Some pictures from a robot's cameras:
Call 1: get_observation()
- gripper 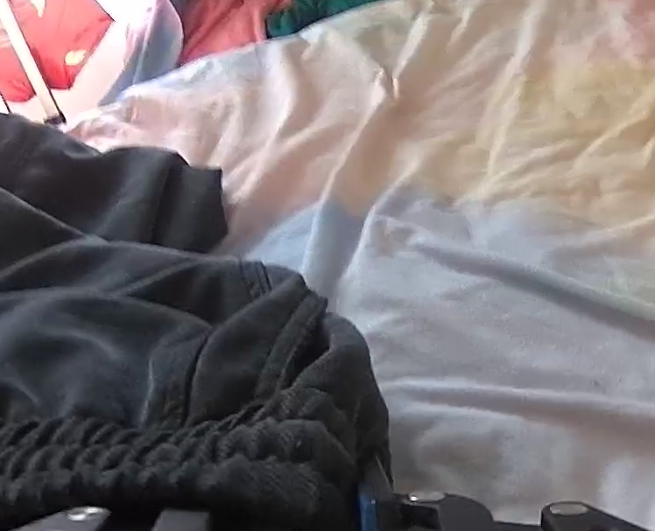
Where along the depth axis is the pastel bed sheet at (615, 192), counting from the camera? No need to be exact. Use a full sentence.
Seen from the camera, the pastel bed sheet at (615, 192) lies at a depth of 377mm.
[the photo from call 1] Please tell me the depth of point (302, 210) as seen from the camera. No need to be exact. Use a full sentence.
Point (302, 210) sits 418mm from the camera.
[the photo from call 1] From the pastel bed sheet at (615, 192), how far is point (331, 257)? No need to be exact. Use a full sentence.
Measured in 3D, the distance from the pastel bed sheet at (615, 192) to point (331, 257) is 182mm.
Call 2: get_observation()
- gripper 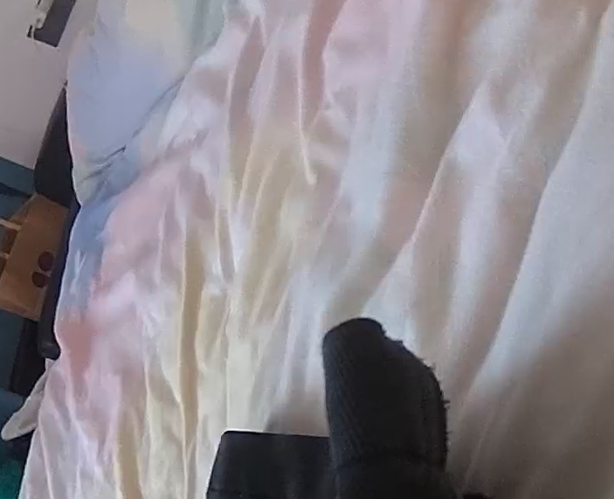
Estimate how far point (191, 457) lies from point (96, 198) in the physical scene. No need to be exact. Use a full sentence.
From point (96, 198) to point (191, 457) it is 541mm.
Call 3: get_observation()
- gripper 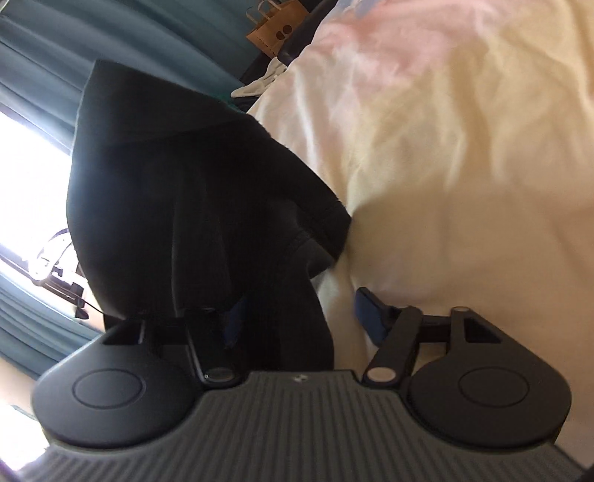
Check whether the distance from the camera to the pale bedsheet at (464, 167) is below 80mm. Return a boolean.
false
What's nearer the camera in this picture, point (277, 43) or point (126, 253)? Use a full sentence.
Between point (126, 253) and point (277, 43), the nearer to the camera turns out to be point (126, 253).
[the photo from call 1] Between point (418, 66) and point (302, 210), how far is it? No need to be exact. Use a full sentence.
Measured point to point, point (302, 210) and point (418, 66) are 241mm apart.
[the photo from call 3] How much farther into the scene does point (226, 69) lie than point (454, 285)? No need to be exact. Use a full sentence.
Point (226, 69) is more remote from the camera than point (454, 285) by 1128mm.
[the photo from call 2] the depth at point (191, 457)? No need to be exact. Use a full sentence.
Point (191, 457) appears at a camera distance of 355mm.
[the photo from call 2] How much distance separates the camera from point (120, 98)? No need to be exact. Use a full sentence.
The estimated depth of point (120, 98) from the camera is 780mm.
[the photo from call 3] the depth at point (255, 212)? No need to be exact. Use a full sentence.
The camera is separated from point (255, 212) by 121mm.
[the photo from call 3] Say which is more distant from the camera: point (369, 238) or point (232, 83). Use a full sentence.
Of the pair point (369, 238) and point (232, 83), the one farther out is point (232, 83).
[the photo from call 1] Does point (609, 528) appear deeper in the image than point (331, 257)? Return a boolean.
false
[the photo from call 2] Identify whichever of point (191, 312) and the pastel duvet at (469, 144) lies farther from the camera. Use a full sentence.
In terms of distance to the camera, between point (191, 312) and the pastel duvet at (469, 144) the larger belongs to point (191, 312).
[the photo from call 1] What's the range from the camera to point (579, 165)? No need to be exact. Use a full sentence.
Point (579, 165) is at a depth of 408mm.
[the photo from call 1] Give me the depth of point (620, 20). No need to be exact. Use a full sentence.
Seen from the camera, point (620, 20) lies at a depth of 587mm.
